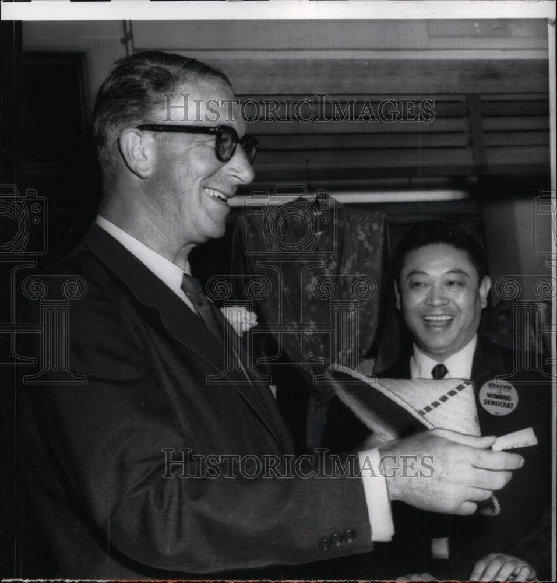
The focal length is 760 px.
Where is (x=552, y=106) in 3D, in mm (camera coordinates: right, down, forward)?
(979, -658, 2705)

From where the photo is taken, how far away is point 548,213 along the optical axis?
2.68 metres

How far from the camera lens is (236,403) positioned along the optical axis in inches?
92.8

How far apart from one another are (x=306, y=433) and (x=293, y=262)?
0.59 metres

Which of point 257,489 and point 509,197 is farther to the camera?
point 509,197

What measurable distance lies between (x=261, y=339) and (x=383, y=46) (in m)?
1.12

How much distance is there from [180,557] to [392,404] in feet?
2.77

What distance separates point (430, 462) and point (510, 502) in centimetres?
45

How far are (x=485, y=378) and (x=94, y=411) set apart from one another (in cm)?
131

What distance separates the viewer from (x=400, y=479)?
7.37 ft

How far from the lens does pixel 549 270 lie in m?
2.67

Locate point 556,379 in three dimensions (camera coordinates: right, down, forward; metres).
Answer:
(0.97, 0.31, 2.65)

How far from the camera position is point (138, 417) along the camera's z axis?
7.10 feet

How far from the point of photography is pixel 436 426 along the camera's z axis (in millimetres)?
2521

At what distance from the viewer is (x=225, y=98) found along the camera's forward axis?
256 cm

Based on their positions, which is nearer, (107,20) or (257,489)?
(257,489)

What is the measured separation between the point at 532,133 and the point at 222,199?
113 centimetres

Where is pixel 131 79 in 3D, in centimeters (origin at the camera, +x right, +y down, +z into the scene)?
(-49, -71, 253)

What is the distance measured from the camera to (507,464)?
2562 mm

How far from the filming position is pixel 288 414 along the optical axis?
2.55 m
